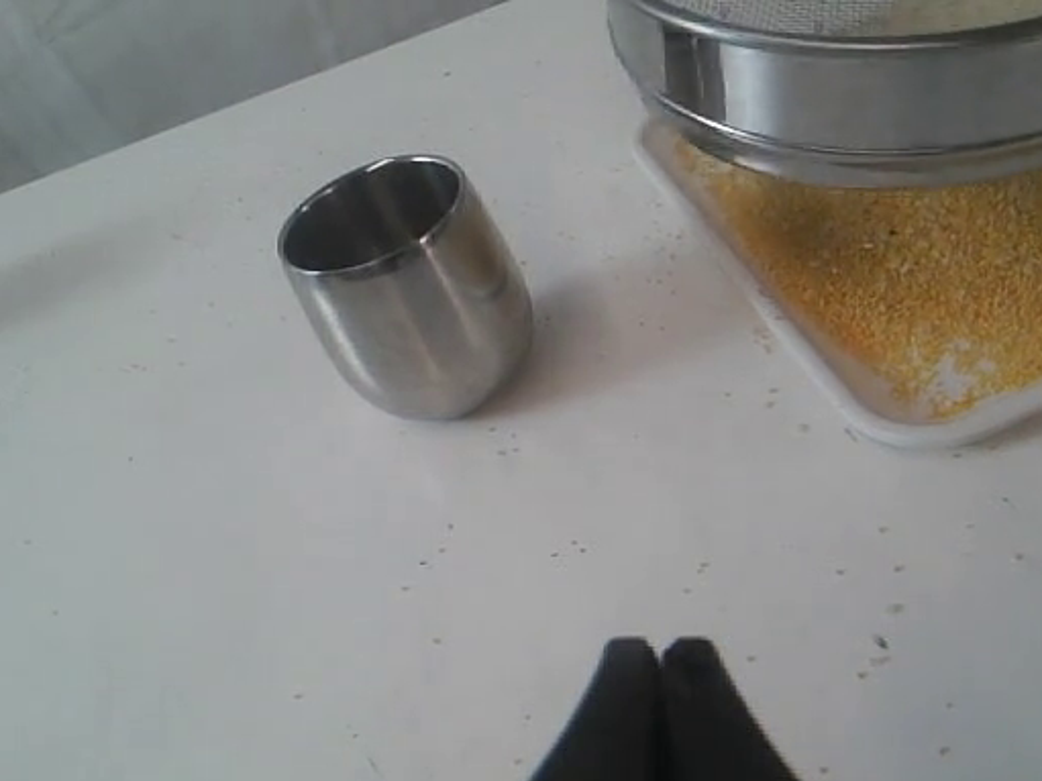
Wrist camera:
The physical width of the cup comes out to 7.0 cm.
